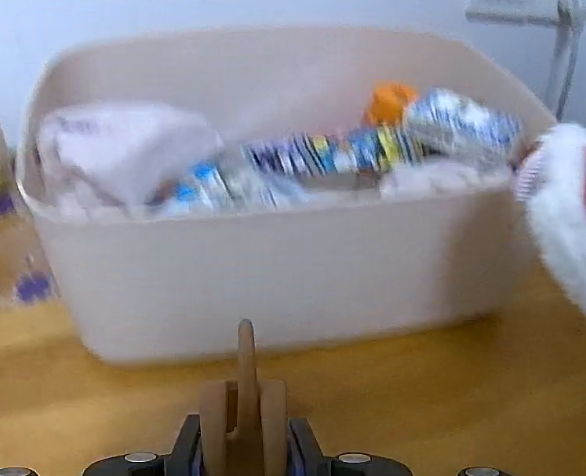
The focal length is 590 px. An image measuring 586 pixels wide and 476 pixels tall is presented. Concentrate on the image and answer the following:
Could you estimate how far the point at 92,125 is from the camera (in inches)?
11.46

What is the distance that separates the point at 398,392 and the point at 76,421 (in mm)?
177

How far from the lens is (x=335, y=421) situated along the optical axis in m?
0.298

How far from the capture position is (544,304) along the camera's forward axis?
1.229ft

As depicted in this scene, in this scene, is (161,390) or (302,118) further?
(302,118)

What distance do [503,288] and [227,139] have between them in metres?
0.229

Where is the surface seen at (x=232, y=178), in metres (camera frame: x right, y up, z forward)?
(-0.035, 0.035, 0.345)

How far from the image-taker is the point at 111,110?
30.0 centimetres

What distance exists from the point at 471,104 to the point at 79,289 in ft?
0.814

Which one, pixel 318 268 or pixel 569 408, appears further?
pixel 569 408

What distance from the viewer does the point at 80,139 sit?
0.917ft

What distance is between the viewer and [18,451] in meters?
0.267

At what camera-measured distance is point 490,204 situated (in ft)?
0.885

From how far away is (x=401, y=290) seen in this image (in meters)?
0.302

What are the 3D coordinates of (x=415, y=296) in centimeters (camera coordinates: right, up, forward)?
(6.6, -3.0, 30.9)

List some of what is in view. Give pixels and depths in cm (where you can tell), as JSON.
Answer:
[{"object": "wooden worktop", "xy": [525, 406], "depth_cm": 31.1}, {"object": "bin", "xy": [266, 281], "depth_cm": 27.2}, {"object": "brown hair tie", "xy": [244, 451]}, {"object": "white cable", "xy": [568, 53]}]

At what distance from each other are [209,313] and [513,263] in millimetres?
171

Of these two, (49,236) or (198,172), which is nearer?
(49,236)
